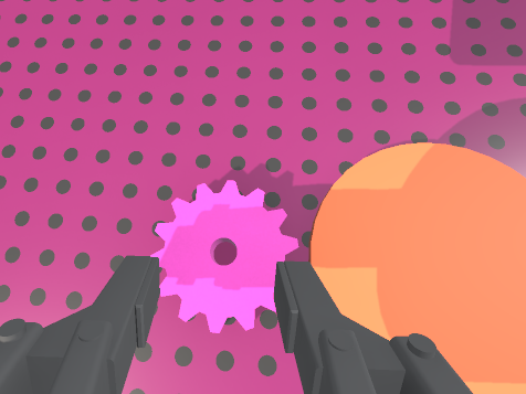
Distance from the claw tips to the coaster located at column 454, row 268 is estimated at 8 centimeters.
The lateral move that lines the hand up with pixel column 145, row 213 is 3 centimeters to the left.
Along the gripper's pointing direction, pixel column 145, row 213 lies ahead of the fingertips by 3 centimeters.
